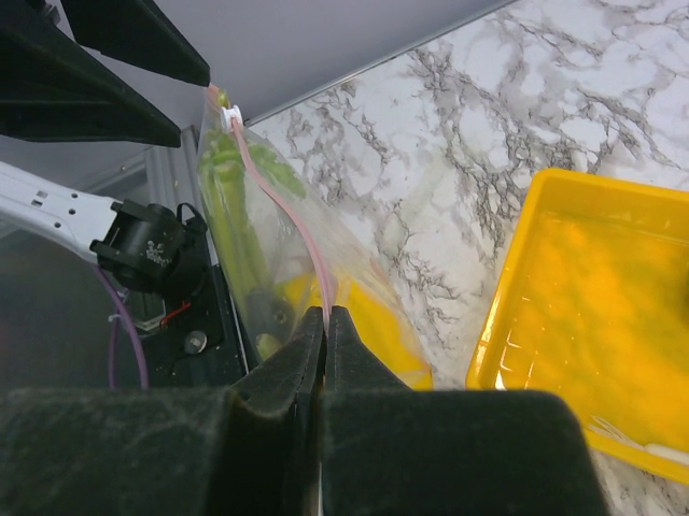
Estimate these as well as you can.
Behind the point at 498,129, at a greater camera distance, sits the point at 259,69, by 11.7 centimetres.
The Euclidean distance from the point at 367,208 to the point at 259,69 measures 30.6 centimetres.
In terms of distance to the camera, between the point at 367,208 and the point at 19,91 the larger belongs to the point at 367,208.
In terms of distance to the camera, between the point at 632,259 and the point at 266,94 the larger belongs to the point at 266,94.
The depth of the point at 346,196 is 55.7 centimetres.
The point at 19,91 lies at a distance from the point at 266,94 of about 54.2 centimetres.
